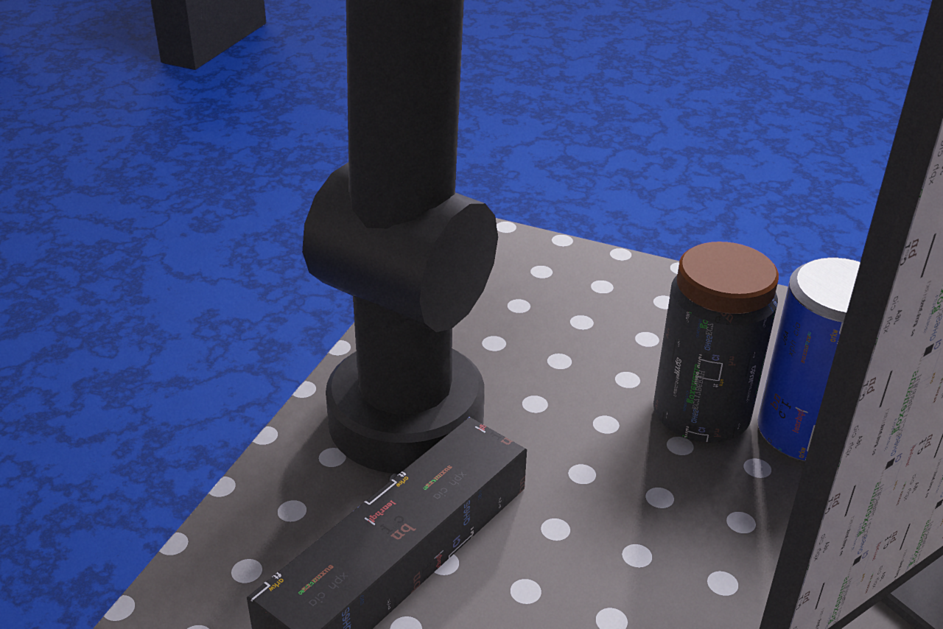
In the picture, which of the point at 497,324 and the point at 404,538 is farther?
the point at 497,324

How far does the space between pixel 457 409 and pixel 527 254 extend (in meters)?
0.24

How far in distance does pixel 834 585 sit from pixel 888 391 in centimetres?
11.1

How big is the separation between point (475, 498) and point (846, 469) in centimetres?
27.5

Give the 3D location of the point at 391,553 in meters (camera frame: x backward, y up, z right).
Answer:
(-0.598, -0.131, -0.044)

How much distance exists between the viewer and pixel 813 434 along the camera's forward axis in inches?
15.38

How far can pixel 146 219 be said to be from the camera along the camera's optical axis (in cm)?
220.7

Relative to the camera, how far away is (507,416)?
29.24 inches

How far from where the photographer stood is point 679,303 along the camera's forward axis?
67.5 cm

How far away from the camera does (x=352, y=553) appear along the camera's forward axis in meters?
0.60

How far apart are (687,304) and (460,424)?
15.9 cm

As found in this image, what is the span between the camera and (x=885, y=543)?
0.47 metres

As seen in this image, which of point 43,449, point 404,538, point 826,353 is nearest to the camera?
point 404,538

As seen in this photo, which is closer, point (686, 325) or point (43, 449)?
point (686, 325)

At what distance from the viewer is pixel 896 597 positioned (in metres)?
0.61

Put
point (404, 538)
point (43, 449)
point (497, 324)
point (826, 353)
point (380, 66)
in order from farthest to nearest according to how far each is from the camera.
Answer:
1. point (43, 449)
2. point (497, 324)
3. point (826, 353)
4. point (404, 538)
5. point (380, 66)

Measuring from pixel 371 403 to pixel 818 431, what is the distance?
361mm

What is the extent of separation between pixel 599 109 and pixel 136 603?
2.19 metres

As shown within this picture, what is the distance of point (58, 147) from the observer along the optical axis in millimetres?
2442

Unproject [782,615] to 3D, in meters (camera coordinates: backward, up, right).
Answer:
(-0.442, -0.122, 0.126)

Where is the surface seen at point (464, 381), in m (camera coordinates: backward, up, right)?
(-0.718, -0.044, -0.005)

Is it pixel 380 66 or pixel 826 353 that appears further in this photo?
pixel 826 353

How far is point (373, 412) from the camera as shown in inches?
27.23
